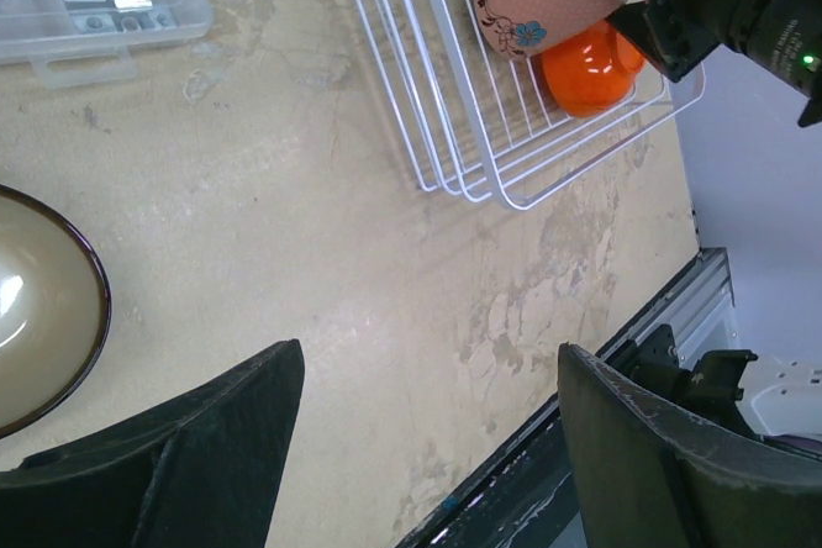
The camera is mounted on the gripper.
To centre the brown bowl located at [17, 285] in the next shot, should the wrist yaw right or left? Return JSON. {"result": "left"}
For someone behind the camera facing the same way, is the orange bowl located at [591, 66] on their right-hand side? Return JSON. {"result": "yes"}
